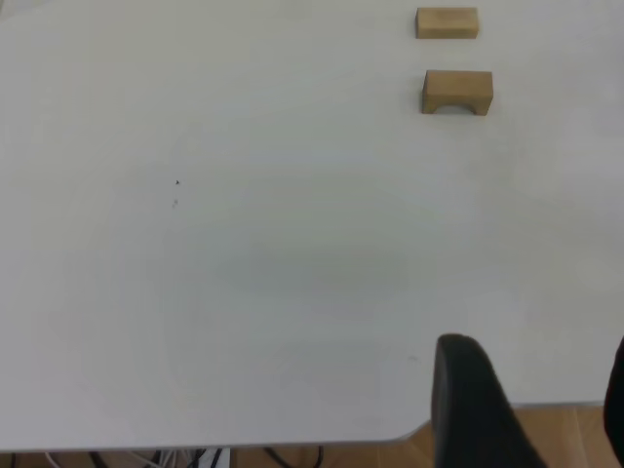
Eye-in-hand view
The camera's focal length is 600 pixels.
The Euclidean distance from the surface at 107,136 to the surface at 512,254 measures 38.9 cm.
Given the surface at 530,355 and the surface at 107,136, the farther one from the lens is the surface at 107,136.
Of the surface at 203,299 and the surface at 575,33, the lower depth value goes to the surface at 203,299.
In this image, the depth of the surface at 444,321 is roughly 48.6 cm.
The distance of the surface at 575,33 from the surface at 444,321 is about 34.5 cm.
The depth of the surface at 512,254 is 50.9 cm.
